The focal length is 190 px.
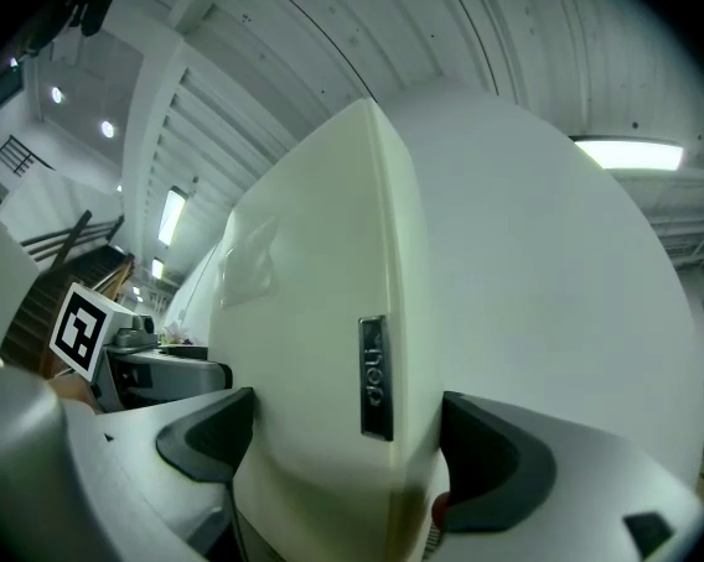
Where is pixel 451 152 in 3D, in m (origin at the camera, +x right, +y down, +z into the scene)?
(0.222, -0.289, 0.351)

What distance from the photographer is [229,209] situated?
72.38 inches

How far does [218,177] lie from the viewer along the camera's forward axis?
148.9cm

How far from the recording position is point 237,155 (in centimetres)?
132.6

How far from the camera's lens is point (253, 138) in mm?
1216

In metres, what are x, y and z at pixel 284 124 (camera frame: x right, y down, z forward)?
(-0.425, -1.022, 0.985)

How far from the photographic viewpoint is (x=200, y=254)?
253.7 cm

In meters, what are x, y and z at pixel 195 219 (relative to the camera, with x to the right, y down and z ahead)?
(-1.991, -0.820, 1.927)

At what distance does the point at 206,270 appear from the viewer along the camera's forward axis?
4.208ft

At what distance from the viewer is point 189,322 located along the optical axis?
102.0 centimetres

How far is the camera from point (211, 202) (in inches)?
68.19

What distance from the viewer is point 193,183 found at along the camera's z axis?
59.27 inches
